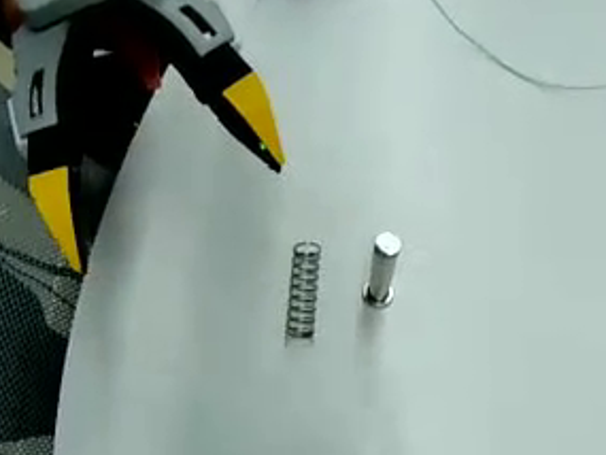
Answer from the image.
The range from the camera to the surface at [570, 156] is 0.289 meters.
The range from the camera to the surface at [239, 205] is 0.282 meters.
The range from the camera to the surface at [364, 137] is 0.304 meters.
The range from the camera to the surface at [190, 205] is 0.286 meters.
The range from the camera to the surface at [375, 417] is 0.208 meters.
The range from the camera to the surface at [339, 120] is 0.314 meters.
